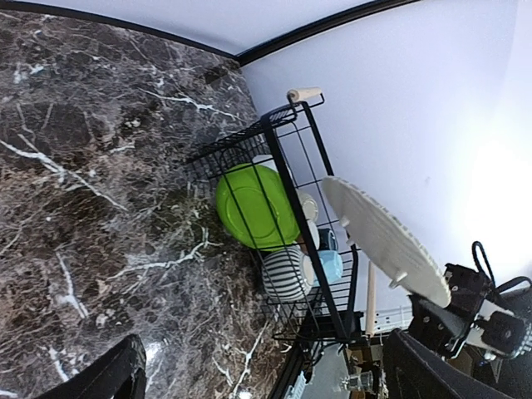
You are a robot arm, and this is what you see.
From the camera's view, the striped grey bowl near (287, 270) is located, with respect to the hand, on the right.
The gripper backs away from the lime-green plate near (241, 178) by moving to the right.
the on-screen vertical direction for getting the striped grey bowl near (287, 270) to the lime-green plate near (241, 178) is up
